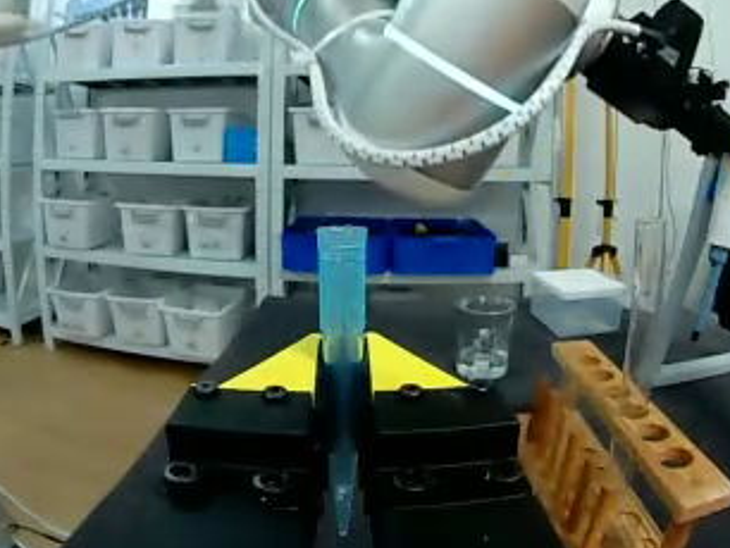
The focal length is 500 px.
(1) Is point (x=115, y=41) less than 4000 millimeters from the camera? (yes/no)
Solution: Yes
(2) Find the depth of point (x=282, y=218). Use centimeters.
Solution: Looks like 218.0 centimeters.
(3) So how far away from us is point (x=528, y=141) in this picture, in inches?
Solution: Roughly 88.2 inches.
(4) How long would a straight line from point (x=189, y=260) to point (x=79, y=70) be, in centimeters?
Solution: Just about 102.6 centimeters.
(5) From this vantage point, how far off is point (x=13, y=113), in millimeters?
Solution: The camera is 2071 millimeters from point (x=13, y=113).
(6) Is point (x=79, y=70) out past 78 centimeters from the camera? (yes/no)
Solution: Yes
